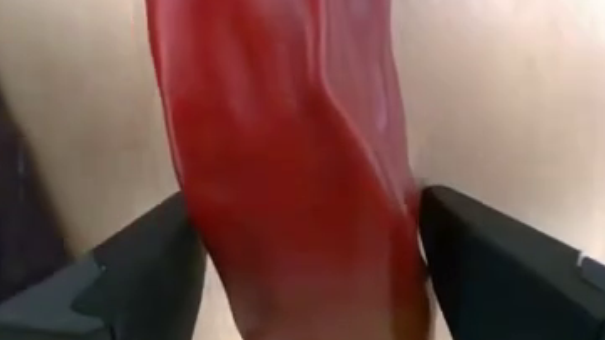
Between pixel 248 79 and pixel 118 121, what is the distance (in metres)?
0.04

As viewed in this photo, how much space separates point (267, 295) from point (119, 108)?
0.05m

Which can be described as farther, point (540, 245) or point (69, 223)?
point (69, 223)

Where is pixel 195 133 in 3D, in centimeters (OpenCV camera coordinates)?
(-1.6, -0.6, 8.2)

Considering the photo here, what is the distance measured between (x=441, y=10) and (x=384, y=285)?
0.161ft

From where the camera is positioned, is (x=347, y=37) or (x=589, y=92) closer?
(x=347, y=37)

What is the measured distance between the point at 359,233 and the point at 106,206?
2.17 inches

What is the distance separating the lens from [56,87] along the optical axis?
103mm

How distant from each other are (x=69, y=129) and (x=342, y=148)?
0.190ft

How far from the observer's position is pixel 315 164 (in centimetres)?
8.3

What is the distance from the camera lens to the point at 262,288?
94 mm

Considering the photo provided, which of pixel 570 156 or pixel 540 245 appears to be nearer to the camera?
pixel 540 245

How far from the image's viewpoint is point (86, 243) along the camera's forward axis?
0.380 feet

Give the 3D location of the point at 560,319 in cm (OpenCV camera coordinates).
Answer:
(3.1, 1.8, 6.9)

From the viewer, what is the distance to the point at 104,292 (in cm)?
6.6

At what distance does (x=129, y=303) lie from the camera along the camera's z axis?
0.210 ft

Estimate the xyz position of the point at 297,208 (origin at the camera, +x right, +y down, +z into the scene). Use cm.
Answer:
(-0.1, 0.6, 8.7)

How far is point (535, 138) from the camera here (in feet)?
0.35

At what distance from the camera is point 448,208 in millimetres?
98

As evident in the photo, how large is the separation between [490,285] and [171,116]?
5.4cm

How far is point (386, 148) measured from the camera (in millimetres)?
92
